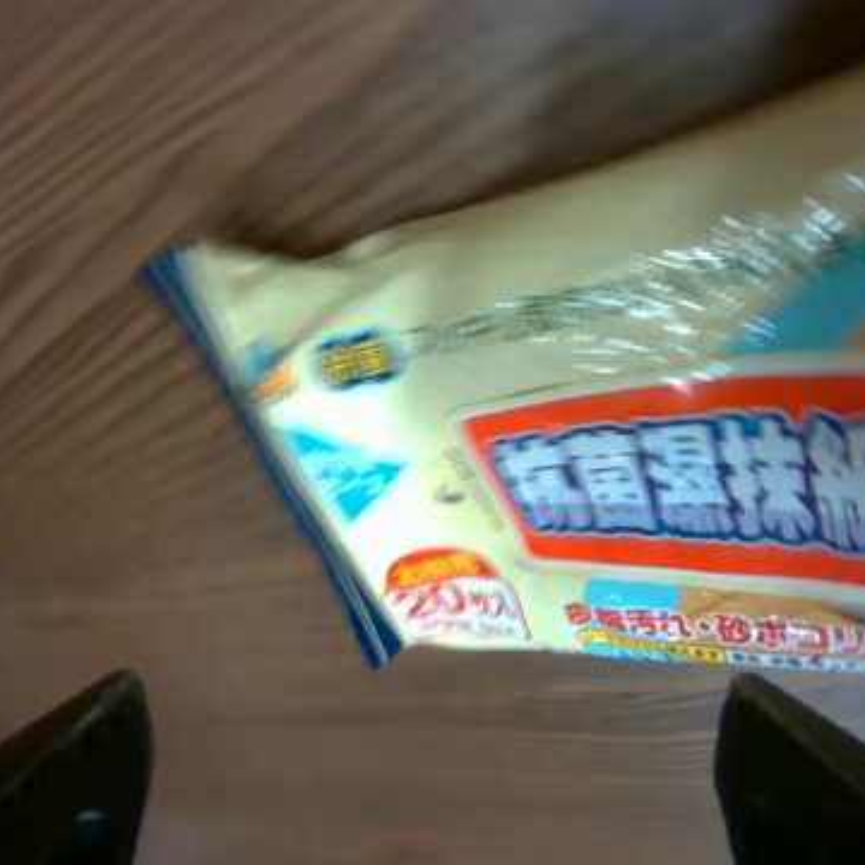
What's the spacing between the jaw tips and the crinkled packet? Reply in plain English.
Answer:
roughly 7.8cm
